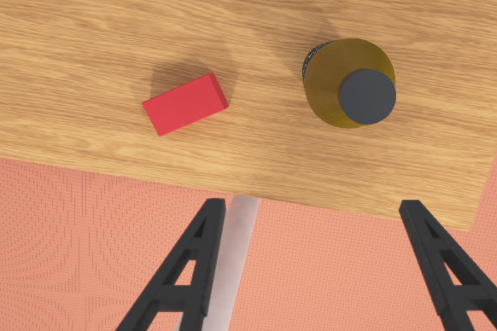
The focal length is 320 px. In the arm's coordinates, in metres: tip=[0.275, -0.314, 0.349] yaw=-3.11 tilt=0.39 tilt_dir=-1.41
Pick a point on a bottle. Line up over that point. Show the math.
Bottle: pixel (356, 90)
Going straight down, the gripper lands at: (301, 85)
Offset right in the picture ≈ 0.027 m
Offset up in the picture ≈ 0.021 m
Picture right, in the arm's axes = (cos(yaw), sin(yaw)) = (cos(-3.11), sin(-3.11)) = (-1.000, -0.032)
Picture up, in the arm's axes = (-sin(yaw), cos(yaw)) = (0.032, -1.000)
Move = offset right · picture right + offset up · picture up = 0.027 · (-1.000, -0.032) + 0.021 · (0.032, -1.000) = (-0.026, -0.022) m
Goal = tip + move = (0.275, -0.314) + (-0.026, -0.022) = (0.249, -0.336) m
Distance to move = √((-0.026)² + (-0.022)²) = 0.034 m
Lined up before the move (within 0.02 m)? 0.034 ≥ 0.02, so no
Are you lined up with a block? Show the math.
Block: pixel (185, 104)
Going straight down, the gripper lands at: (301, 85)
Offset right in the picture ≈ -0.132 m
Offset up in the picture ≈ -0.023 m
Picture right, in the arm's axes = (cos(yaw), sin(yaw)) = (cos(-3.11), sin(-3.11)) = (-1.000, -0.032)
Picture up, in the arm's axes = (-sin(yaw), cos(yaw)) = (0.032, -1.000)
Move = offset right · picture right + offset up · picture up = -0.132 · (-1.000, -0.032) + (-0.023) · (0.032, -1.000) = (0.131, 0.027) m
Goal = tip + move = (0.275, -0.314) + (0.131, 0.027) = (0.406, -0.287) m
Distance to move = √(0.131² + 0.027²) = 0.134 m
Lined up (within 0.02 m)? 0.134 ≥ 0.02, so no
